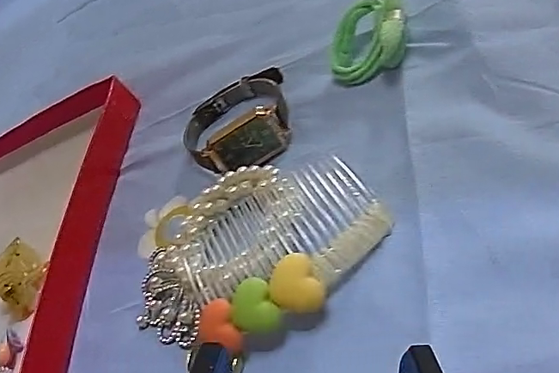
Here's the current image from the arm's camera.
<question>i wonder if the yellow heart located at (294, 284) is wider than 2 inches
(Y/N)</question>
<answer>N</answer>
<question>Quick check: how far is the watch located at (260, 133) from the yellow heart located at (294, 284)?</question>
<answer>~3.4 inches</answer>
